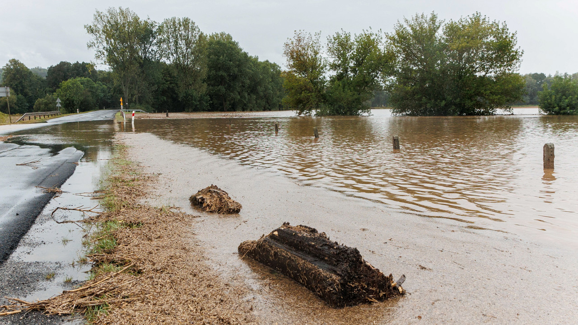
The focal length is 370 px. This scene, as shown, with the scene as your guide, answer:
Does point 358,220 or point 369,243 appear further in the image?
point 358,220

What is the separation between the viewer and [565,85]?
141 ft

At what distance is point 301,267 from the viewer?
3.60 meters

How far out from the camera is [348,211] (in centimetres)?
634

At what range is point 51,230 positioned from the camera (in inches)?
202

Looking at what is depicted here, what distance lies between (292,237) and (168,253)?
151 centimetres

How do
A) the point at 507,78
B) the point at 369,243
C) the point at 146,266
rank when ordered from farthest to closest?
the point at 507,78 → the point at 369,243 → the point at 146,266

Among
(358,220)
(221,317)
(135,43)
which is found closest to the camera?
(221,317)

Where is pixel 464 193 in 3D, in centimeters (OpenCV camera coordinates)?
(356, 63, 748)

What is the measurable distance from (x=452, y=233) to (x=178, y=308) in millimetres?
3846

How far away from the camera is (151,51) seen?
68125 mm

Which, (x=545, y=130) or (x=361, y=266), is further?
(x=545, y=130)

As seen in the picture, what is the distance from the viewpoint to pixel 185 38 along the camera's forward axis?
234 feet

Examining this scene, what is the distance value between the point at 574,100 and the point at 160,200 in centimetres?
5082

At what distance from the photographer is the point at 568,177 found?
351 inches

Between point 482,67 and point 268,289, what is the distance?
1911 inches

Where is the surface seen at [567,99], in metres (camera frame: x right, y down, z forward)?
(32.27, -7.29, 42.78)

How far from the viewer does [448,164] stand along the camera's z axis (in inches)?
438

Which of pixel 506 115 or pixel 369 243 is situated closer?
pixel 369 243

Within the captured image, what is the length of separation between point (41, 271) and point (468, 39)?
4743cm

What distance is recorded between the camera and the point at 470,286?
3604 millimetres

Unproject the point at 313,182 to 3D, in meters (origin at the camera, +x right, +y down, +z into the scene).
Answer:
(0.59, 0.47, 8.90)

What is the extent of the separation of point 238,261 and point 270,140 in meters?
15.7
